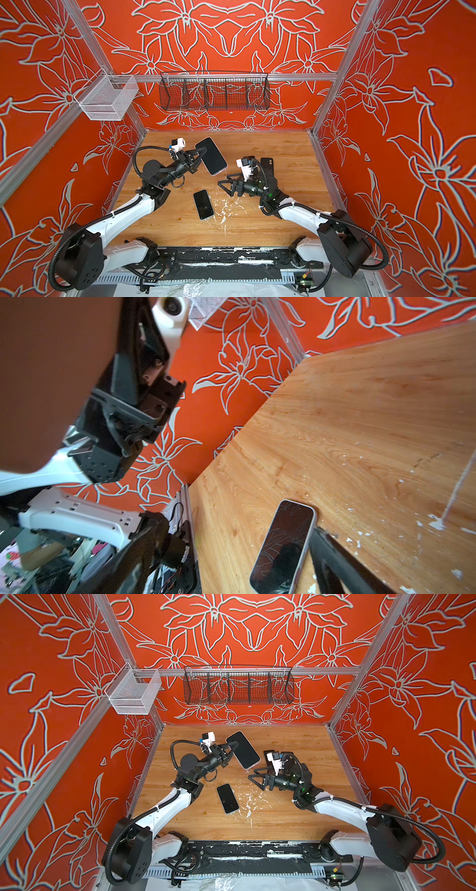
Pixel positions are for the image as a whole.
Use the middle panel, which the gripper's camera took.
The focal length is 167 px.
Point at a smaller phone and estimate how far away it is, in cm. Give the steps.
Location: (283, 543)
Edge pixels: (263, 542), (304, 557)
Span in pixels = √((304 − 263)² + (557 − 542)²) = 44 px
Physical span ≈ 7.3 cm
Distance = focal length × physical span ÷ span in pixels = 167 × 7.3 ÷ 44 = 27.7 cm
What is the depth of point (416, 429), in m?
0.261
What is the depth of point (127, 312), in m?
0.098
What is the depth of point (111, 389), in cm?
13.2
